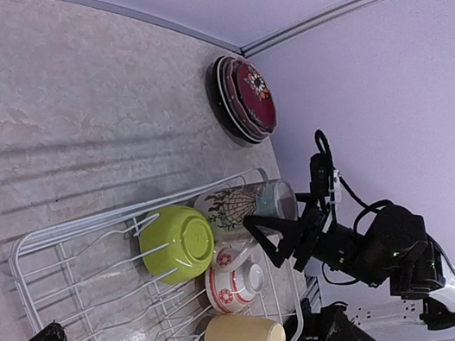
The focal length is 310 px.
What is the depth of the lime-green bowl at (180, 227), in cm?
39.9
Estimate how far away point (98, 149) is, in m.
0.393
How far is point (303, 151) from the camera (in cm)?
84.6
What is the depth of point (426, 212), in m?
0.646
